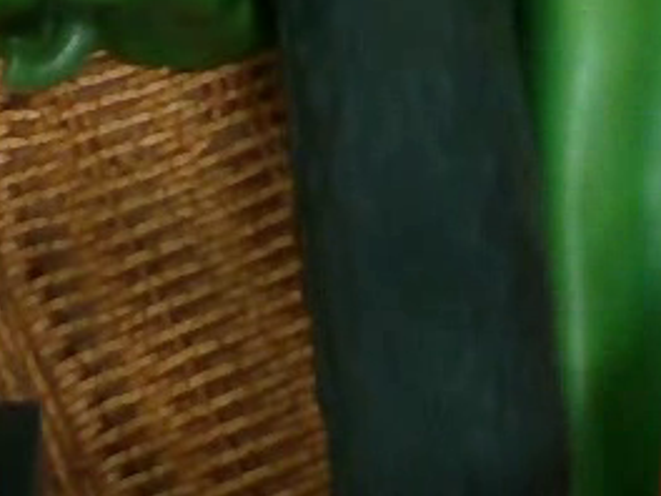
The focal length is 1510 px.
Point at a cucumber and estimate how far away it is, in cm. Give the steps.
Pixel: (399, 26)
Edges: (296, 184), (535, 158)
Size in the image = sqrt((535 - 296)**2 + (184 - 158)**2) = 240 px
Real size ~ 3.6 cm
Distance = focal length * real size / size in the image = 1510 * 3.6 / 240 = 22.6 cm
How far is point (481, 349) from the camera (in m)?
0.22
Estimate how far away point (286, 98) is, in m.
0.24
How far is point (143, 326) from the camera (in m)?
0.29
